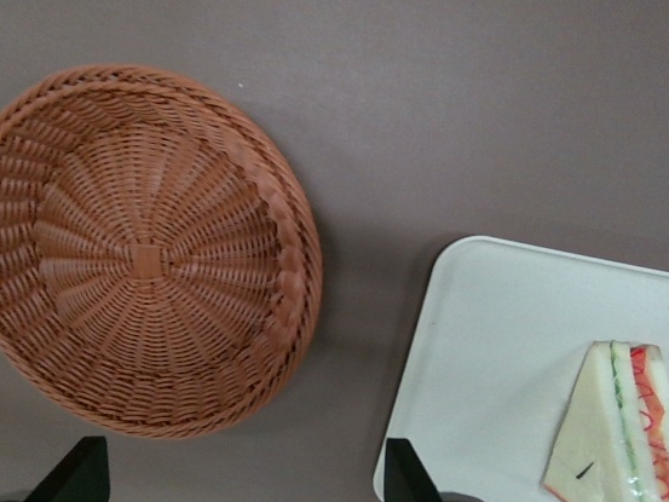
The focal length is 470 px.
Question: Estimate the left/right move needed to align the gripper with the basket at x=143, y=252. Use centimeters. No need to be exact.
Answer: left by 11 cm

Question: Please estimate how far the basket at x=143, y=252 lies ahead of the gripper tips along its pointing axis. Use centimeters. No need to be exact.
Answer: 25 cm

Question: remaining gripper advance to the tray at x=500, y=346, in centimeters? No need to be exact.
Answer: 22 cm

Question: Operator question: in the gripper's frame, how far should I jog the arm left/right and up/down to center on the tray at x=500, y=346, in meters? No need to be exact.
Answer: right by 0.19 m, down by 0.03 m

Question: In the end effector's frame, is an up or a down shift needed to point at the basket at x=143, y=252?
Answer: up

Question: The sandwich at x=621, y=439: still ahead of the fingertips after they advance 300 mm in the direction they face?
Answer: no

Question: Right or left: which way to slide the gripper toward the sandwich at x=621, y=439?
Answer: right

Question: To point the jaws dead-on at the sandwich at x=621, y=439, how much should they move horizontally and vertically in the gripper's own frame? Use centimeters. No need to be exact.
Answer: right by 26 cm, down by 8 cm

